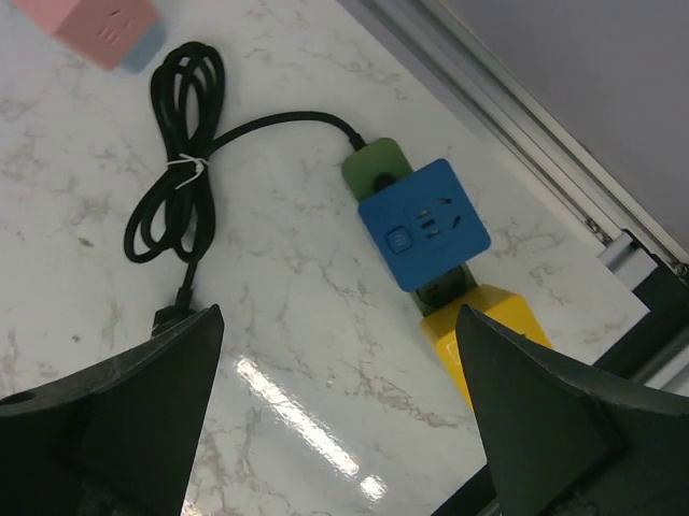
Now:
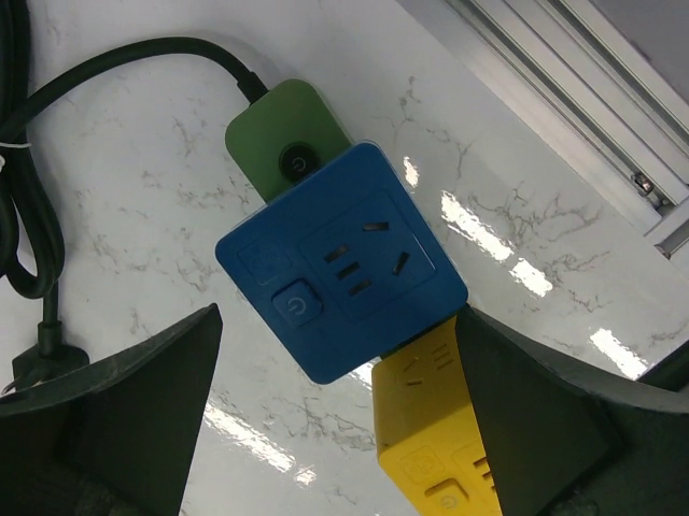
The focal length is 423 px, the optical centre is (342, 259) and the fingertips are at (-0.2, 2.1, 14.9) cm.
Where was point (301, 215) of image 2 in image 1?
[406, 192]
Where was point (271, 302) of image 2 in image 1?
[385, 238]
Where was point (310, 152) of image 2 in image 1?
[391, 178]
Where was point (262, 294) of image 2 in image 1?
[380, 233]
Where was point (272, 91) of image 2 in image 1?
[372, 143]
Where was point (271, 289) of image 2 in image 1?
[386, 230]
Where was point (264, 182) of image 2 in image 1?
[362, 192]
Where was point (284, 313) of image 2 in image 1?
[392, 243]
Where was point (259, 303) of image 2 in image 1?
[378, 239]
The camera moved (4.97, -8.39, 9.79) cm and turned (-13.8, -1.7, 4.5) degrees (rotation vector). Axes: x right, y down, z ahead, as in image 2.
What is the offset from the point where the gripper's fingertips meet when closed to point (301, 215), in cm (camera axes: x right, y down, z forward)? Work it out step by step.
Match in image 1: (406, 192)
Lens distortion: small
With the camera's turn undone = (406, 192) rotated by (13.8, 1.7, -4.5) degrees = (414, 75)
Parallax in y = 75 - 215 = -140 px
Pixels from centre = 75 - 259 = -184 px
Depth = (focal length · move down - pixels from centre · move ahead) / parallax = (423 · (-8.39) - (-184) · 9.79) / (-140) = (-3548.97 - (-1801.36)) / (-140) = -1747.61 / (-140) = 12.5 cm
Right of the camera = (x - centre x) · depth / focal length = (301 - 342) · 12.5 / 423 = -1.2 cm
Down from the camera = (y - centre y) · depth / focal length = (215 - 259) · 12.5 / 423 = -1.3 cm
Offset = (right, down, depth) - fingertips = (-1.2, -1.3, 12.5) - (-0.2, 2.1, 14.9) = (-1.0, -3.4, -2.4) cm
Would the fingertips close on that exact spot? no
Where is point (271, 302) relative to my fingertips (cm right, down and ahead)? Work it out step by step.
Match in image 1: (385, 238)
Lens distortion: small
With the camera's turn undone = (385, 238) rotated by (13.8, 1.7, -4.5) degrees = (394, 128)
Parallax in y = 128 - 302 = -174 px
Pixels from centre = 128 - 259 = -131 px
Depth = (focal length · move down - pixels from centre · move ahead) / parallax = (423 · (-8.39) - (-131) · 9.79) / (-174) = (-3548.97 - (-1282.49)) / (-174) = -2266.48 / (-174) = 13.0 cm
Right of the camera = (x - centre x) · depth / focal length = (271 - 342) · 13.0 / 423 = -2.2 cm
Down from the camera = (y - centre y) · depth / focal length = (302 - 259) · 13.0 / 423 = 1.3 cm
Offset = (right, down, depth) - fingertips = (-2.2, 1.3, 13.0) - (-0.2, 2.1, 14.9) = (-2.0, -0.8, -1.9) cm
Would the fingertips close on that exact spot? no
